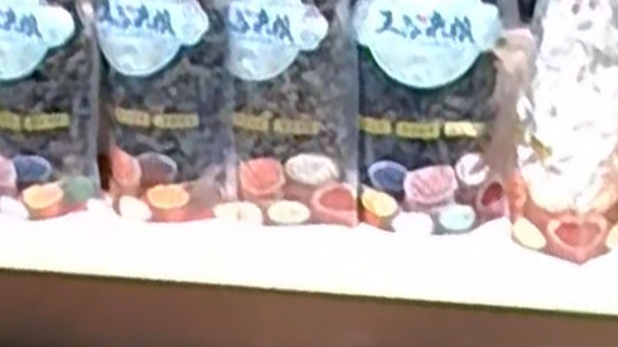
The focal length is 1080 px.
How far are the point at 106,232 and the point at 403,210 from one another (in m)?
0.169

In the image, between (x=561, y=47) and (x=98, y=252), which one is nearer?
(x=561, y=47)

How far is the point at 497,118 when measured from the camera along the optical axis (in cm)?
60.2

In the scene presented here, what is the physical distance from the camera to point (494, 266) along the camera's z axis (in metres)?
0.585

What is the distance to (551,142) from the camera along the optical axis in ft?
1.841

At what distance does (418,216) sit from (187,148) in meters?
0.135

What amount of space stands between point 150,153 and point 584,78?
0.239m

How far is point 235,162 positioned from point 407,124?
102 mm

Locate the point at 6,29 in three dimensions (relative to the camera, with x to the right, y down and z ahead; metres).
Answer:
(-0.170, -0.081, 0.600)

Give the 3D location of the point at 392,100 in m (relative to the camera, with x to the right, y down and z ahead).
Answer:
(0.045, -0.039, 0.585)

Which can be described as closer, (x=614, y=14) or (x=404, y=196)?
(x=614, y=14)

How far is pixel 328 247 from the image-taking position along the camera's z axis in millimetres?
607

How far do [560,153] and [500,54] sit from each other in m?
0.068

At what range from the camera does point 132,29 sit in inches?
23.63

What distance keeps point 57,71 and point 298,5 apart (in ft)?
0.466

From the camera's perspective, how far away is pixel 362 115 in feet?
1.945

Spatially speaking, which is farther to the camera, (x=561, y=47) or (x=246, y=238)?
(x=246, y=238)

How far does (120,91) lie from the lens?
616 mm

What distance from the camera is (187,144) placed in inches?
24.09

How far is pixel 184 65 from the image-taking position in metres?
0.593

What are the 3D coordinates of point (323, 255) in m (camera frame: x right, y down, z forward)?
(0.008, 0.045, 0.605)
